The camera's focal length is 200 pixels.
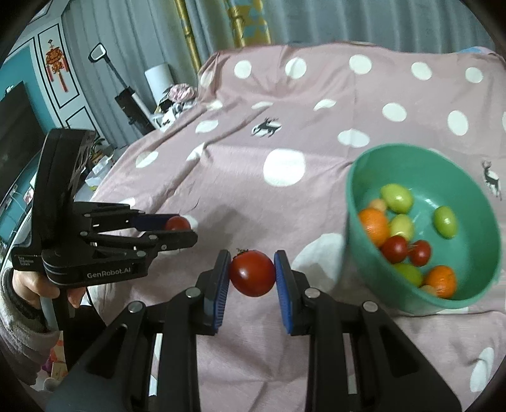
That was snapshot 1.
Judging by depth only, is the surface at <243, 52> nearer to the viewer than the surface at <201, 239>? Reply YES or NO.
NO

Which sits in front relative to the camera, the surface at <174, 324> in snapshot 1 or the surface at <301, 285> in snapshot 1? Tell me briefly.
The closer one is the surface at <174, 324> in snapshot 1.

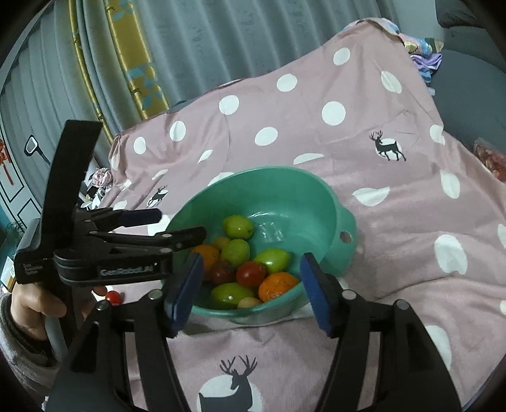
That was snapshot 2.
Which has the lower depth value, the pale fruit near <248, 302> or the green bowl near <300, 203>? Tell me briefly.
The pale fruit is nearer the lens.

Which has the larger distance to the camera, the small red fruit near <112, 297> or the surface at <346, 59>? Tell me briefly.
The surface at <346, 59> is more distant.

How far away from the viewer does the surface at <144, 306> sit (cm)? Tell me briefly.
Maybe 6.5 centimeters.

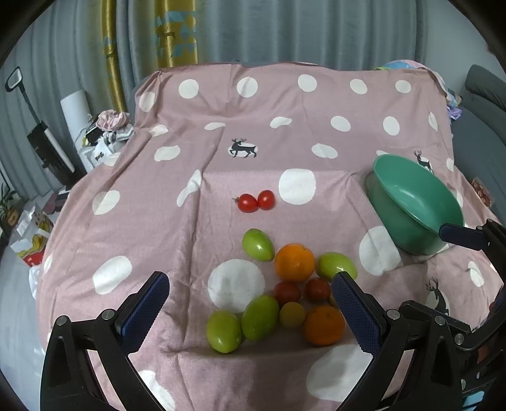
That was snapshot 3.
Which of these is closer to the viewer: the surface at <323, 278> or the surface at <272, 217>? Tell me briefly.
The surface at <323, 278> is the nearer one.

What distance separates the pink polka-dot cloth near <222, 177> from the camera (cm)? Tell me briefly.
Close to 32.2 centimeters.

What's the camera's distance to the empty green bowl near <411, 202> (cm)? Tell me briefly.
30.5 centimeters.

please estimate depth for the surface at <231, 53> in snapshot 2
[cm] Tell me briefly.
Approximately 75.8 centimeters.

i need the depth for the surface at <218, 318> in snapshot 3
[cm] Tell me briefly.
It's 16.5 centimeters away.

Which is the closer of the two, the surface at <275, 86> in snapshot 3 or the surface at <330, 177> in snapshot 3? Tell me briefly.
The surface at <330, 177> in snapshot 3.

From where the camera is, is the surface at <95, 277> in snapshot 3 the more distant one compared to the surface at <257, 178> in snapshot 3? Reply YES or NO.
NO

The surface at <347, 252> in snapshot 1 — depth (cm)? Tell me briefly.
The depth is 17.6 centimeters.

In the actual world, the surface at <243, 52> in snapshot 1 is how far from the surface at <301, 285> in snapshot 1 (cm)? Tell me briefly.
Around 72.5 centimeters.

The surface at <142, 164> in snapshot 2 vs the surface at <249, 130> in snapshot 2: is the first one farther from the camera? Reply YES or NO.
YES

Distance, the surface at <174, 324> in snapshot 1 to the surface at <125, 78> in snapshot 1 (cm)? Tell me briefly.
I get 187.7 centimeters.

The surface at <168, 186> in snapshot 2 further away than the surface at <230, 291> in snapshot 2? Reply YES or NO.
YES

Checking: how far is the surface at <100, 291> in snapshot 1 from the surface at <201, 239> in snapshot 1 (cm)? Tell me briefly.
Somewhere around 18.0 centimeters.

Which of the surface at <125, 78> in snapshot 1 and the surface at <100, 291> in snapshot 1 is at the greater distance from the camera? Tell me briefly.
The surface at <125, 78> in snapshot 1 is farther.

